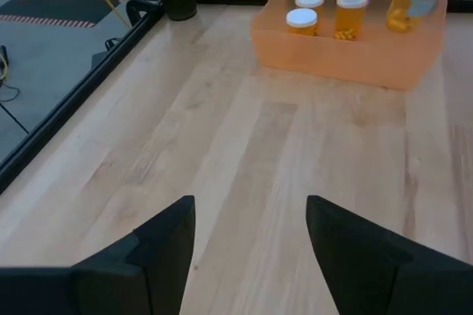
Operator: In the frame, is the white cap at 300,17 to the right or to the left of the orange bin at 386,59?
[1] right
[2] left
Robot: 2
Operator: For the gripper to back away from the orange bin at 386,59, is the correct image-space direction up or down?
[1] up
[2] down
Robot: 2
